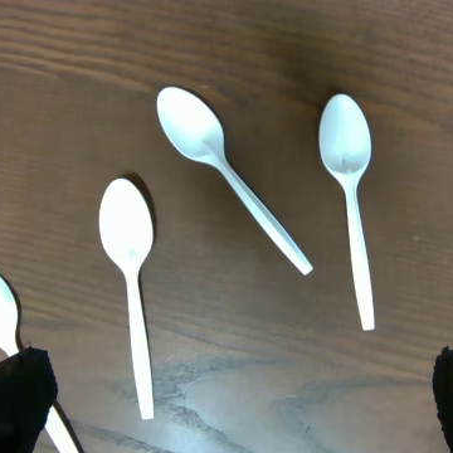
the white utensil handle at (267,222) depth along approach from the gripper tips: 0.199 m
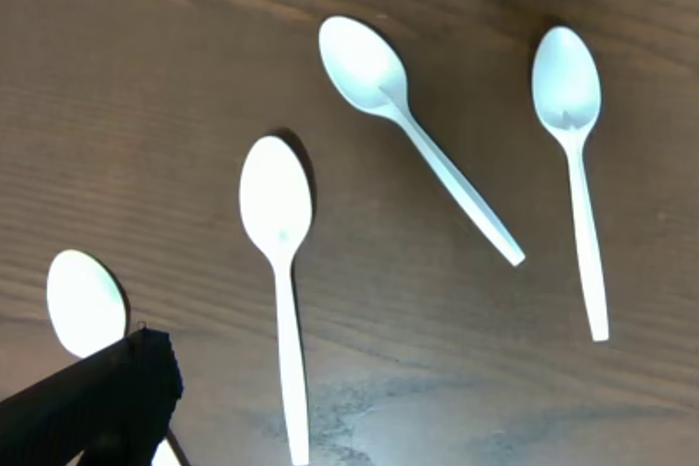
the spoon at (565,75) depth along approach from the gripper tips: 0.231 m
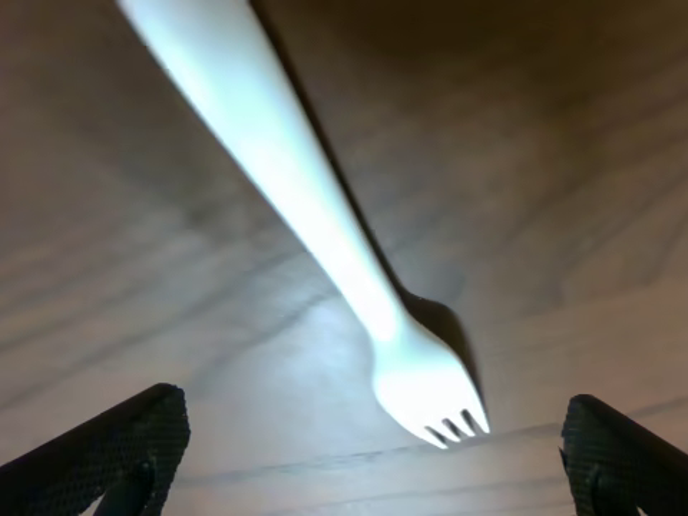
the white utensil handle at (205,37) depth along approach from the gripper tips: 0.032 m
